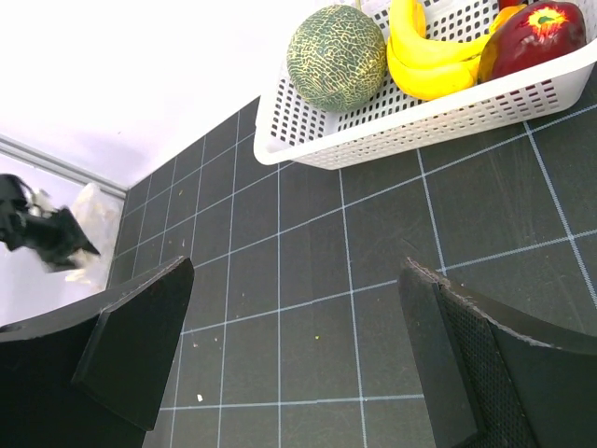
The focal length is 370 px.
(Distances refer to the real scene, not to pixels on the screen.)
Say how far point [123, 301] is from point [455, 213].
0.330 metres

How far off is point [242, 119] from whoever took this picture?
0.687 metres

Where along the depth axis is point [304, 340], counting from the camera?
0.423 metres

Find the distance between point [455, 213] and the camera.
0.358 metres

